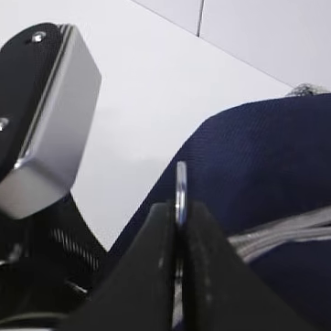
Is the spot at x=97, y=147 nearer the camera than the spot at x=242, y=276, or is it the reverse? The spot at x=242, y=276.
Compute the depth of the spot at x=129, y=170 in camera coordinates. Close to 20.3 inches.
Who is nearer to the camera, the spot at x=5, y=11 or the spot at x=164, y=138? Should be the spot at x=164, y=138.
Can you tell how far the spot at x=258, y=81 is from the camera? Roughly 25.8 inches from the viewpoint.
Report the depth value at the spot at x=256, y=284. Roughly 3.2 inches from the viewpoint.
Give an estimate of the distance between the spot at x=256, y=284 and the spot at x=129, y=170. About 17.3 inches, straight-line.
